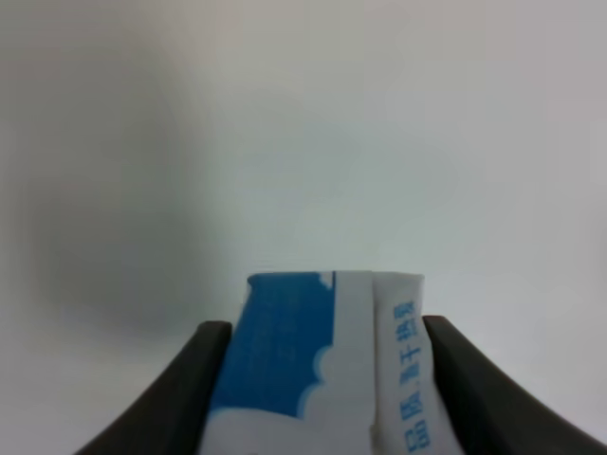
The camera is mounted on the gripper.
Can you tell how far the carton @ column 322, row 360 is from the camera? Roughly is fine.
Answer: 4 inches
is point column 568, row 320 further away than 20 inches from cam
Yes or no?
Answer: No
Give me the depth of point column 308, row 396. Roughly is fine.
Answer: 4 inches
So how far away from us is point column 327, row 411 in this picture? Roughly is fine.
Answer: 3 inches
